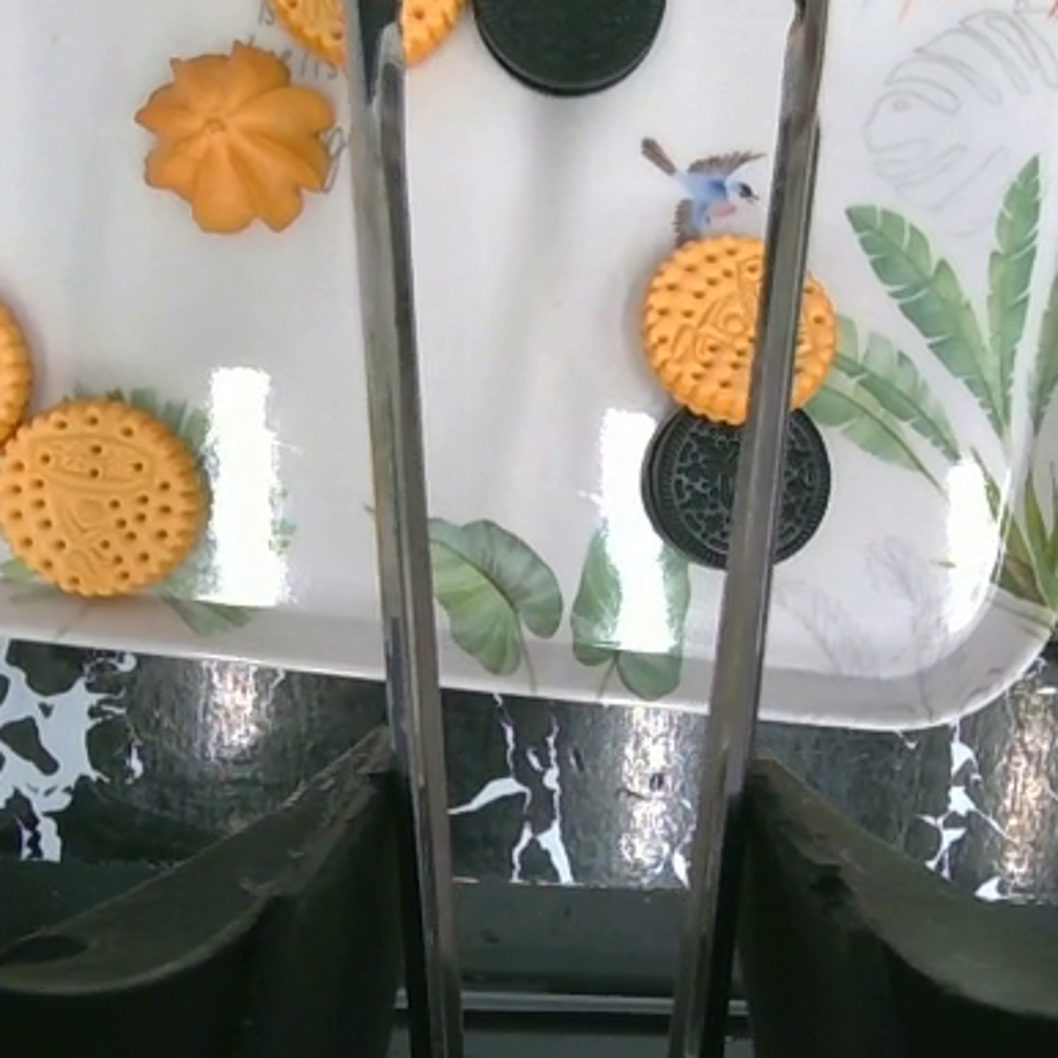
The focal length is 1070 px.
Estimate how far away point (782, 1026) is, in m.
0.11
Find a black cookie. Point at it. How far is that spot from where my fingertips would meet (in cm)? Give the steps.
Where the fingertips would meet: pixel (576, 765), depth ≈ 14.9 cm
Black cookie: pixel (571, 26), depth ≈ 24.9 cm
Ahead = object depth − fingertip depth = 24.9 − 14.9 = 10.0 cm
Right of the fingertips ≈ -0.3 cm
Down from the fingertips ≈ -16.0 cm
Straight-line distance = √(ahead² + right² + down²) = √(10.0² + (-0.3)² + (-16.0)²) = 18.9 cm
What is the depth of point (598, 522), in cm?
27.8
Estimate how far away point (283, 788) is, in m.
0.29
